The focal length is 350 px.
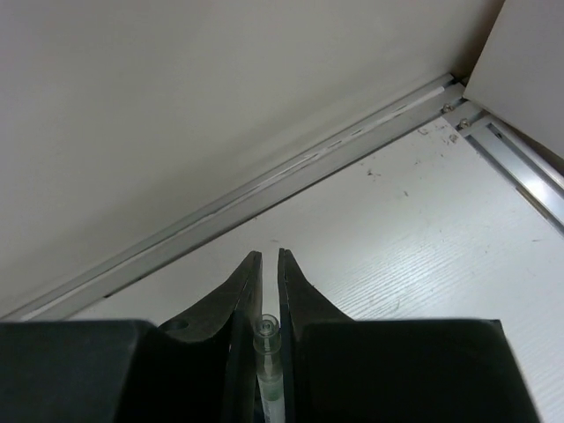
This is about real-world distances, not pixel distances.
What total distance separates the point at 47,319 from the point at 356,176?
0.384 meters

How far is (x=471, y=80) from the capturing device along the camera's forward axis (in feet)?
1.342

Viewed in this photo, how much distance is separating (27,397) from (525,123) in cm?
46.1

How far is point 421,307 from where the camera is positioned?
0.323 m

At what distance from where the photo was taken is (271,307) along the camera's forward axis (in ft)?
1.138

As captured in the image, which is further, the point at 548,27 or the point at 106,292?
the point at 106,292

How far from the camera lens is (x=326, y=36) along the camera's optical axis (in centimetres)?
28.7

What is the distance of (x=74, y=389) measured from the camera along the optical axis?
0.030 meters

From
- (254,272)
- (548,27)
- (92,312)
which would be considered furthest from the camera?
(92,312)

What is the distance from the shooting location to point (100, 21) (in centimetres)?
19.7

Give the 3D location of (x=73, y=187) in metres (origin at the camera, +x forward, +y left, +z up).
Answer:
(0.292, 0.178, 0.023)

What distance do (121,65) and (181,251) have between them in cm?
21.9

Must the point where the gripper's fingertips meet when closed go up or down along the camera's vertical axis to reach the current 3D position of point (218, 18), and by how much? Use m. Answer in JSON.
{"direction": "up", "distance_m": 0.149}

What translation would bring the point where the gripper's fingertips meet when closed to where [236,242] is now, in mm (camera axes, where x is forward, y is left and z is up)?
(233, 46, -12)

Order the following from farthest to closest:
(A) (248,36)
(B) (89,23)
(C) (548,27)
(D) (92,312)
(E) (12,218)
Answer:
(D) (92,312)
(C) (548,27)
(E) (12,218)
(A) (248,36)
(B) (89,23)

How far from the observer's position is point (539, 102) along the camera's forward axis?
1.161ft

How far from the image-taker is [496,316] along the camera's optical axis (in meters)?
0.309

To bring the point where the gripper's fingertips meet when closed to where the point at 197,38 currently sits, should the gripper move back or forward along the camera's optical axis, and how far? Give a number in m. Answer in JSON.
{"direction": "forward", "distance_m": 0.085}

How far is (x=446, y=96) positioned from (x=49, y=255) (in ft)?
1.590

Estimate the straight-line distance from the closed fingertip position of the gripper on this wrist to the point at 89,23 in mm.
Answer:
171

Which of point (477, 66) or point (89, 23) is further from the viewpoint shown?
point (477, 66)

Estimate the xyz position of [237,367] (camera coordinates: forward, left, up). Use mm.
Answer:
(72, 10, -32)

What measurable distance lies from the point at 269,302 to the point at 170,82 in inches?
8.63

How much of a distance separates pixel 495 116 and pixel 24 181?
479 millimetres

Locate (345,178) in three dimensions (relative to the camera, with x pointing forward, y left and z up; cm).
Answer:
(39.3, -6.9, 4.0)

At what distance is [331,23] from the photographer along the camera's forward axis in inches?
10.97

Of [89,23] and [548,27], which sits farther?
[548,27]
